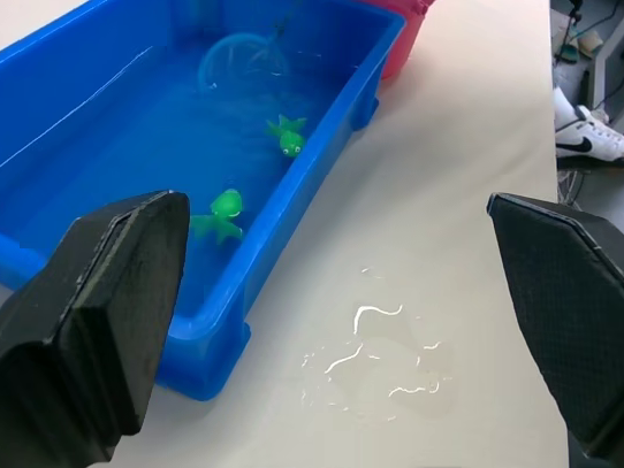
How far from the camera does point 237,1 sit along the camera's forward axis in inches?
14.11

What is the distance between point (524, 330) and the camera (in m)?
0.09

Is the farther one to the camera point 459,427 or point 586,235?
point 459,427

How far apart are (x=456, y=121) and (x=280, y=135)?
0.16 metres

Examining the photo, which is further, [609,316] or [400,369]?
[400,369]

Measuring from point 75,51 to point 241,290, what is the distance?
0.21 m

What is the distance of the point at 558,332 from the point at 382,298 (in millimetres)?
192

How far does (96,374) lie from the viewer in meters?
0.06

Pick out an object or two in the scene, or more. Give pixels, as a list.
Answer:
- little spilled water (373, 358)

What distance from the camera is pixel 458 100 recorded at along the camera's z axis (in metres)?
0.40

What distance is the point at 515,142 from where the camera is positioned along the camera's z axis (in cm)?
37.4

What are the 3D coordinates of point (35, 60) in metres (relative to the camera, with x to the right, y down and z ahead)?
(-0.159, -0.099, 0.255)

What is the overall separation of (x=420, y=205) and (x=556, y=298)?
244 millimetres

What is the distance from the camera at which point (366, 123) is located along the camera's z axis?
0.35 metres

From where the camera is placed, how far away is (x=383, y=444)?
0.714 ft

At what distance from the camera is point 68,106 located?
292 millimetres

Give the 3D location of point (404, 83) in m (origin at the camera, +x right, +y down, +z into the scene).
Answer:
(0.083, -0.136, 0.404)
